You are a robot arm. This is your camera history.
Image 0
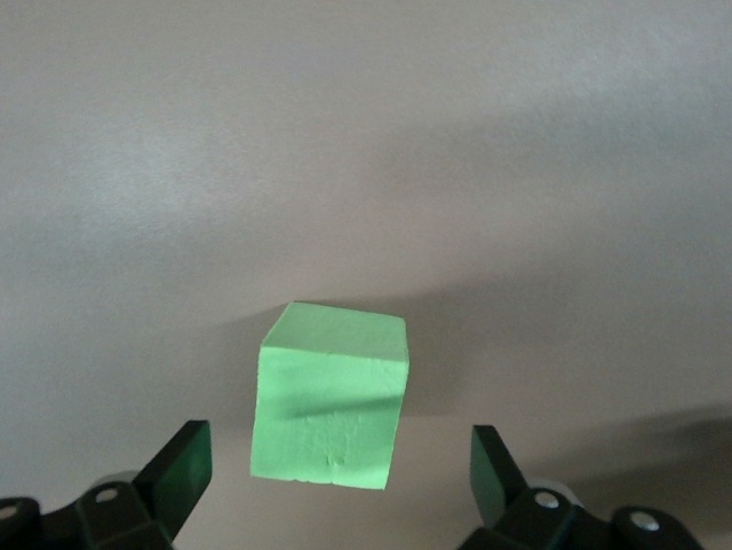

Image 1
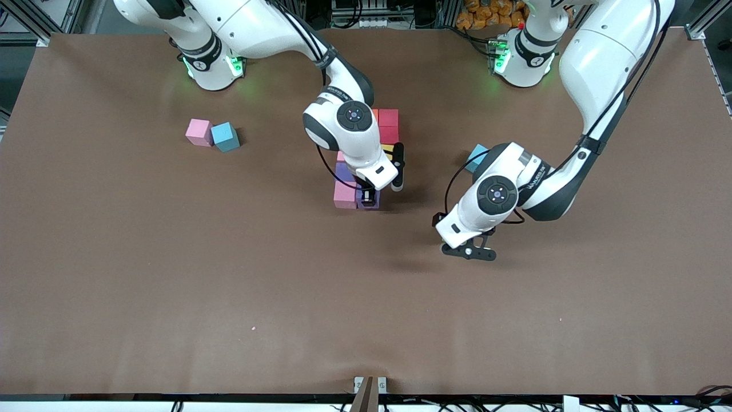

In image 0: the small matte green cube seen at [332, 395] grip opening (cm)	6
